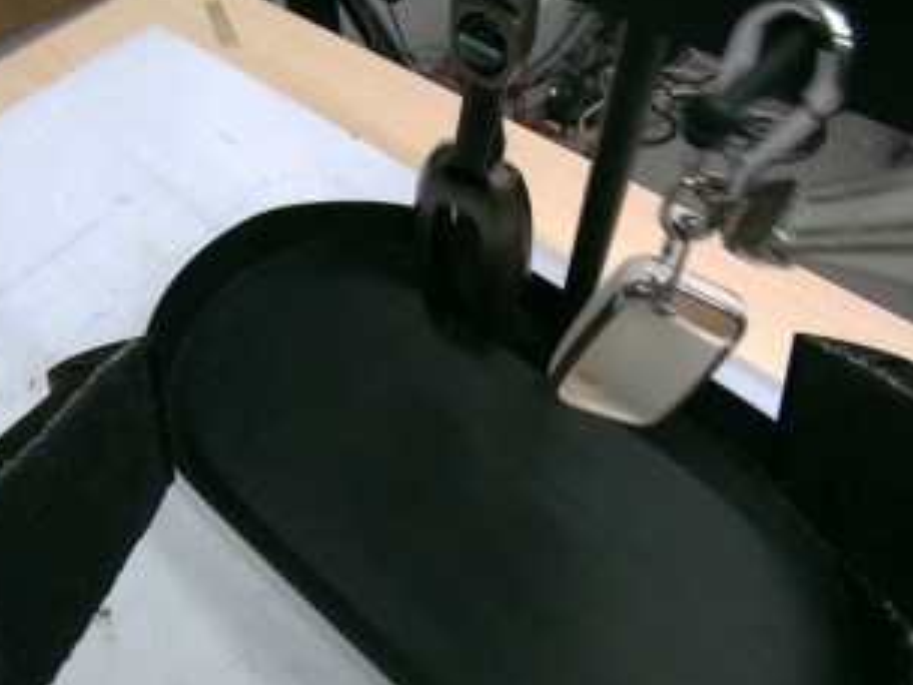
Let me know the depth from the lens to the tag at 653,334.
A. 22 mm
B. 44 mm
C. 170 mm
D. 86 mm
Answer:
C. 170 mm
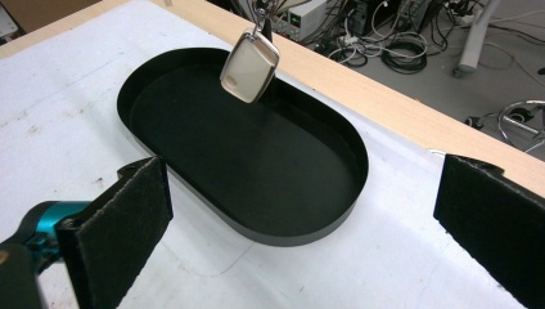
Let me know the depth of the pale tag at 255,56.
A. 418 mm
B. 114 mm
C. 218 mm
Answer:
C. 218 mm
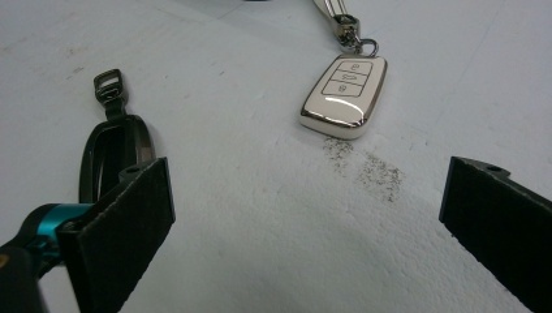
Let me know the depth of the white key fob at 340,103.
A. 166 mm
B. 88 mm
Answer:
A. 166 mm
